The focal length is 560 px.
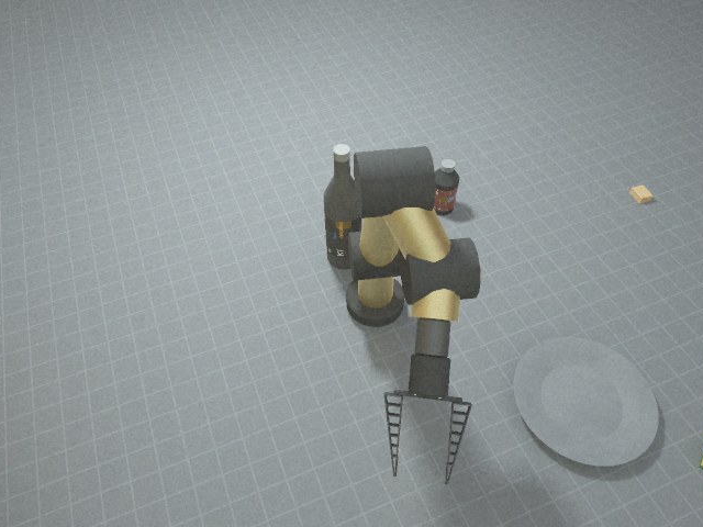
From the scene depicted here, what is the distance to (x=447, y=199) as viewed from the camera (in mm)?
1264

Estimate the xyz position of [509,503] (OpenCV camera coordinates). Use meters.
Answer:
(0.255, 0.388, 0.906)

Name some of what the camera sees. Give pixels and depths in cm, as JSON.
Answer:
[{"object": "bottle", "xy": [446, 188], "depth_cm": 123.7}, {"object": "plate", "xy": [586, 401], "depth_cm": 101.2}]

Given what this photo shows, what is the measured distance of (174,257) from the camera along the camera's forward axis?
1.233 meters

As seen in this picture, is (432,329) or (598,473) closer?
(432,329)

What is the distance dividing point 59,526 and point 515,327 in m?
0.878

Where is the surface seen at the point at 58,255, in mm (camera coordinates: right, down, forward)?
(-659, -19, 1239)

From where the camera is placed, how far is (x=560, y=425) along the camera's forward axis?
0.984 m

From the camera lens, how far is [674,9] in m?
1.891

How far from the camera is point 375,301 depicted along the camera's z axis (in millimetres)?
1085

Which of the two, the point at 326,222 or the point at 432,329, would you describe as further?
the point at 326,222

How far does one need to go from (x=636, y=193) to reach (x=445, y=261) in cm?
78.7

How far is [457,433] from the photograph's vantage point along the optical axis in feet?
2.575

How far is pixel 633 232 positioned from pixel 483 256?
35.1 centimetres

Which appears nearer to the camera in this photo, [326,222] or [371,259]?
[371,259]

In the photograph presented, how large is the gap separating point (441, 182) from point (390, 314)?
0.334 m

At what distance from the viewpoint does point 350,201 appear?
1.059m

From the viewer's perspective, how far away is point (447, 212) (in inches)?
51.20
